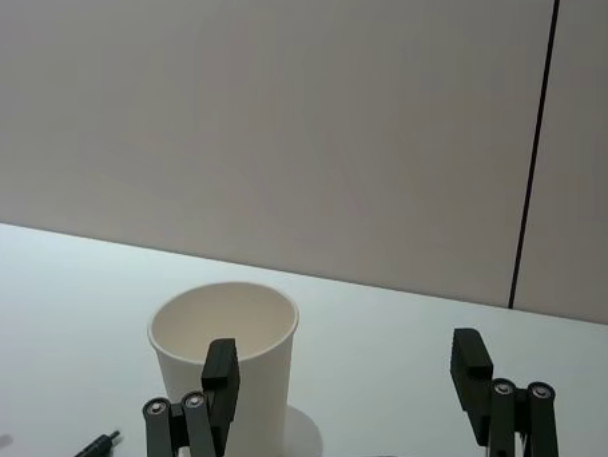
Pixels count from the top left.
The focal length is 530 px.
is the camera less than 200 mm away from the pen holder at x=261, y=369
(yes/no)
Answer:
no
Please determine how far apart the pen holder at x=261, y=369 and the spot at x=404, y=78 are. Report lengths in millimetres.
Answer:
298 mm
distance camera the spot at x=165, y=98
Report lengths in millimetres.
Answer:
565 mm
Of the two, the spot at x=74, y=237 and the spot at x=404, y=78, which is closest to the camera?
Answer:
the spot at x=404, y=78
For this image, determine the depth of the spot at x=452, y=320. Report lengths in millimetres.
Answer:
514 mm
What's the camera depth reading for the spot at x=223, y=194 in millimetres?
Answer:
590 mm
